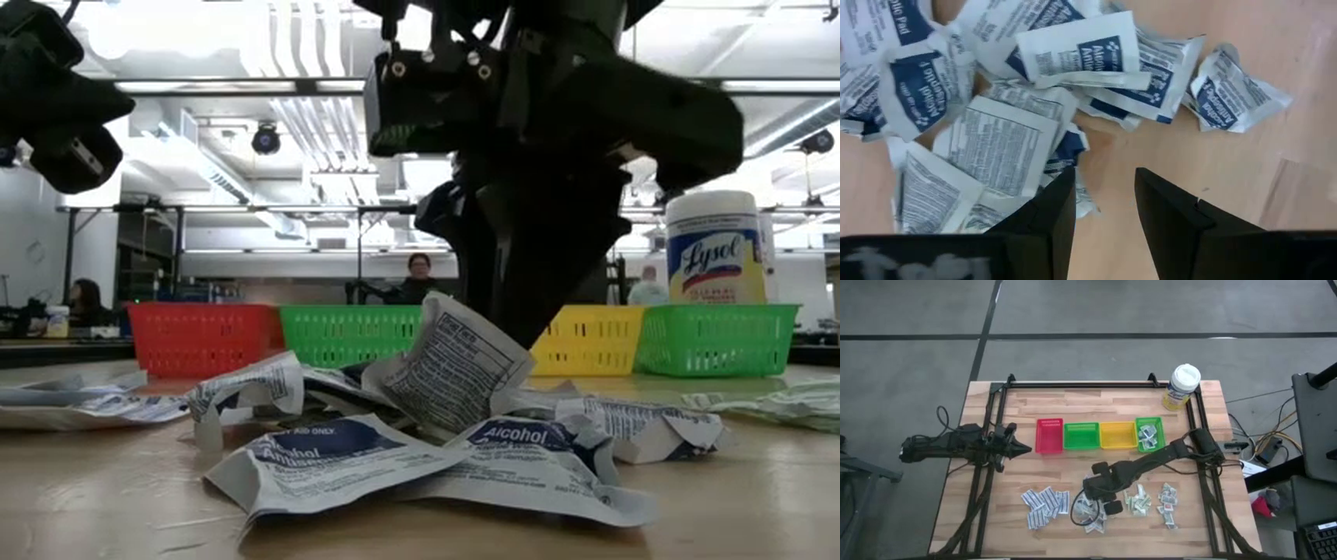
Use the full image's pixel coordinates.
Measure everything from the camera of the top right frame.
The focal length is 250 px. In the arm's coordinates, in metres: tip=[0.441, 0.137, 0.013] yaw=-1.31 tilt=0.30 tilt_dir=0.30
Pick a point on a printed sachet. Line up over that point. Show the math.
Printed sachet: pixel (1008, 148)
Spot straight below the gripper: (1109, 174)
Gap right in the image ≈ -0.045 m
Gap up in the image ≈ 0.015 m
Image right, in the arm's axes = (cos(yaw), sin(yaw)) = (cos(-1.31), sin(-1.31)) = (0.258, -0.966)
Image up, in the arm's axes = (-sin(yaw), cos(yaw)) = (0.966, 0.258)
Move = gap right × image right + gap up × image up = -0.045 × (0.258, -0.966) + 0.015 × (0.966, 0.258) = (0.003, 0.047) m
New position = tip + move = (0.441, 0.137) + (0.003, 0.047) = (0.444, 0.184) m
Distance to move = √(0.003² + 0.047²) = 0.047 m
Lined up before moving (within 0.02 m)? 0.047 ≥ 0.02, so no
